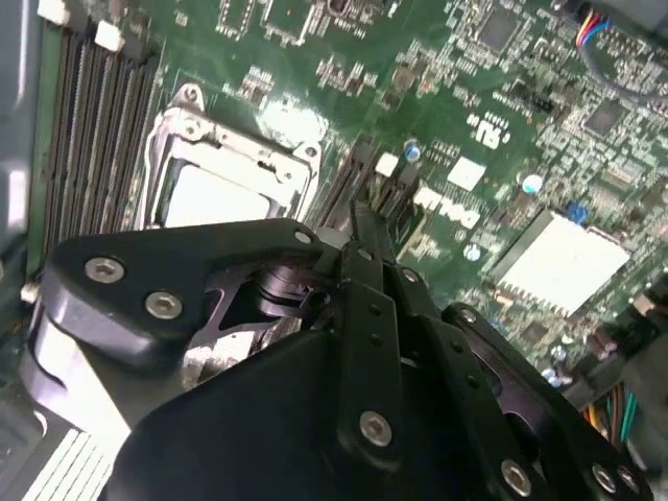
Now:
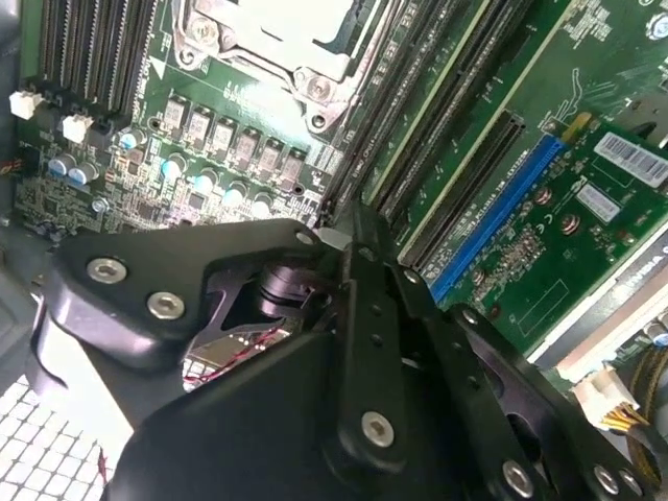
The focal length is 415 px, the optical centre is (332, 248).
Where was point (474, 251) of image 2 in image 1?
hidden
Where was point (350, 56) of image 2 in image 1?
hidden
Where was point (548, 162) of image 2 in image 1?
hidden
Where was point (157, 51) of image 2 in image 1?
hidden
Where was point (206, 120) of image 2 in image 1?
hidden
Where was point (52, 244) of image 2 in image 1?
hidden
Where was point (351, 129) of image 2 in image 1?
hidden
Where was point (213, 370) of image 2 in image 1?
hidden
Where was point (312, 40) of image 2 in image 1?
hidden
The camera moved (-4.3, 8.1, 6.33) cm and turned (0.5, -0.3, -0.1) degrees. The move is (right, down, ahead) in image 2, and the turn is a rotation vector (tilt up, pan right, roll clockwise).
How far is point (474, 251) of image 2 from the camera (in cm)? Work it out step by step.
Match in image 1: hidden, so can't triangulate
Depth by eye ~ 18.3 cm
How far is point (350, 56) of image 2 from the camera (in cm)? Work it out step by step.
Match in image 1: hidden, so can't triangulate
Depth by eye ~ 15.1 cm
